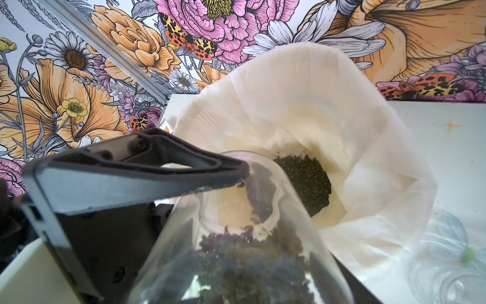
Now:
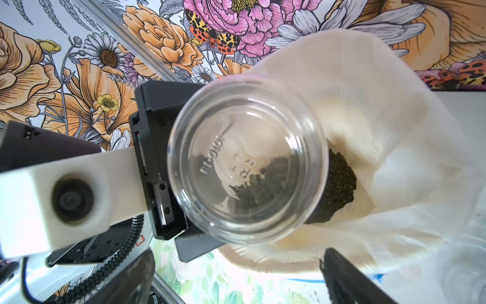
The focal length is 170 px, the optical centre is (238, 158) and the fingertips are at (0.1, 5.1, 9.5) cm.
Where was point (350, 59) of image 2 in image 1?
[319, 72]
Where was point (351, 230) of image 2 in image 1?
[325, 238]
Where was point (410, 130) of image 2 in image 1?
[373, 141]
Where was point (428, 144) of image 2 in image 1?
[388, 155]
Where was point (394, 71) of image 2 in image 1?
[357, 85]
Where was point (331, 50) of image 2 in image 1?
[300, 63]
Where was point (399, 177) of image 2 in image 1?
[366, 184]
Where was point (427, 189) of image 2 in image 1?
[389, 196]
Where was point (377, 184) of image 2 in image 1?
[348, 190]
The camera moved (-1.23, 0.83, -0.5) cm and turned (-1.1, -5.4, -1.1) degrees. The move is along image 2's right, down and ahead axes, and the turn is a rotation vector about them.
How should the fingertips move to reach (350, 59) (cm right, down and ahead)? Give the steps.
In image 1: (319, 72)
Lens distortion: small
With the camera's turn undone = (319, 72) rotated by (1.1, 5.4, 1.1) degrees = (342, 65)
Shift in x = 342 - 350 = -8 px, too small to triangulate
Depth ≈ 20.9 cm
Right of the camera ≈ 13.8 cm
Down from the camera ≈ -11.3 cm
From the fingertips = (right, down, depth) - fingertips = (13.8, -11.3, 20.9) - (0.1, 5.1, 9.5) = (13.7, -16.4, 11.4) cm
If I closed now, would that point be between the fingertips? no
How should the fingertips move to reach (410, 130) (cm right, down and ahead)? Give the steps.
In image 1: (373, 141)
Lens distortion: small
With the camera's turn undone = (373, 141) rotated by (1.1, 5.4, 1.1) degrees = (402, 139)
Shift in y = 139 - 130 = 9 px, too small to triangulate
Depth ≈ 15.8 cm
Right of the camera = (x - centre x) × depth / focal length = (410 - 238) × 15.8 / 170 = 16.0 cm
Down from the camera = (y - centre y) × depth / focal length = (130 - 158) × 15.8 / 170 = -2.6 cm
From the fingertips = (right, down, depth) - fingertips = (16.0, -2.6, 15.8) - (0.1, 5.1, 9.5) = (15.9, -7.7, 6.3) cm
If I closed now, would that point be between the fingertips? no
